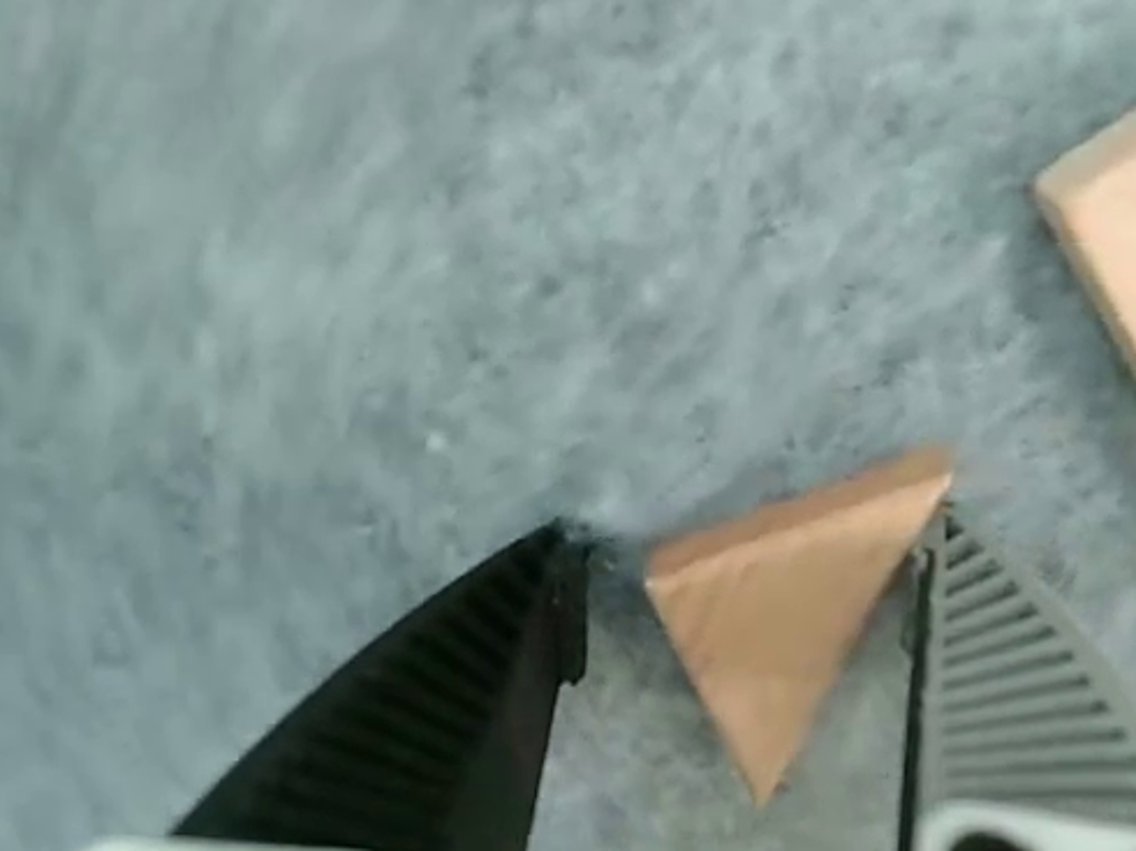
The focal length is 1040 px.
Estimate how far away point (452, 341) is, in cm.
10.2
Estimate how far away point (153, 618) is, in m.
0.117
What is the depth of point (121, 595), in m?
0.115
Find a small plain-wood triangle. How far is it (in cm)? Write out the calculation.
Location: (792, 600)
Edges: (688, 532), (861, 631)
Apparent span = √((861 - 688)² + (631 - 532)²) = 199 px
True span ≈ 2.1 cm
Distance from the camera = focal length · true span / apparent span = 1040 · 2.1 / 199 = 11.0 cm
